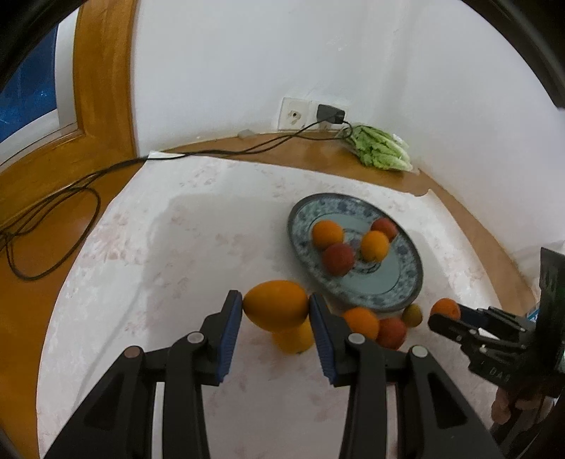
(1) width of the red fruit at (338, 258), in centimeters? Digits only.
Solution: 3.0
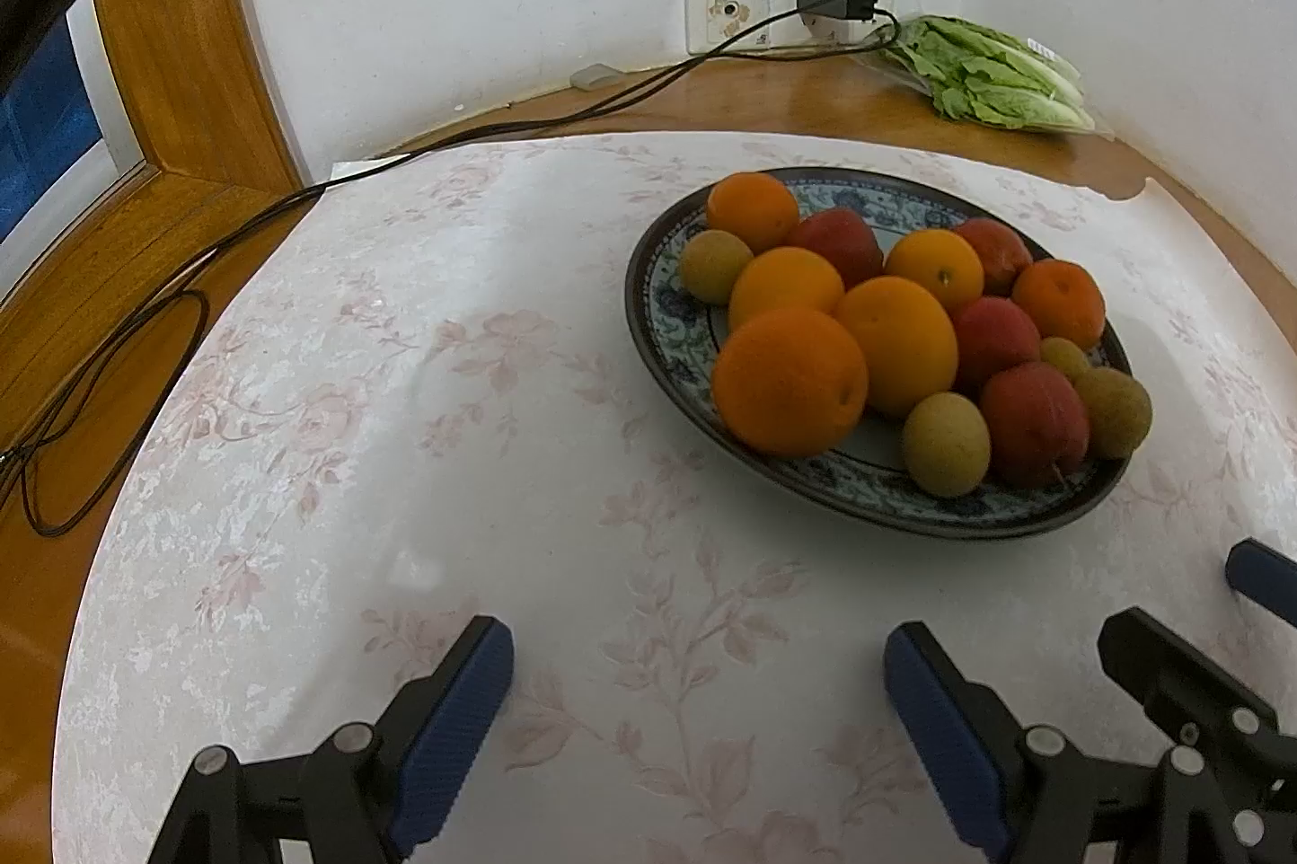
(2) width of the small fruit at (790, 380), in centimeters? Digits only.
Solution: 3.5
